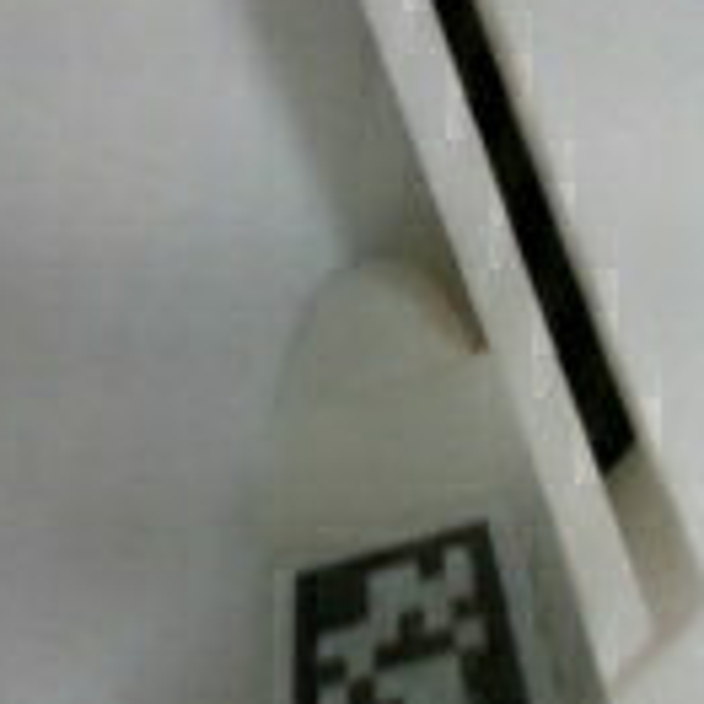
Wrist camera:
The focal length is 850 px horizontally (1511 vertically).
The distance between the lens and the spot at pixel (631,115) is 100 millimetres.
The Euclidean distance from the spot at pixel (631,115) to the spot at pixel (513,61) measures 14 millimetres.
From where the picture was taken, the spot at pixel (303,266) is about 127 millimetres away.
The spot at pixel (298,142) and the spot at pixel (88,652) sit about 60 millimetres from each other.
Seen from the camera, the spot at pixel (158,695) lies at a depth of 141 millimetres.
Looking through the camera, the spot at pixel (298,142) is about 124 millimetres away.
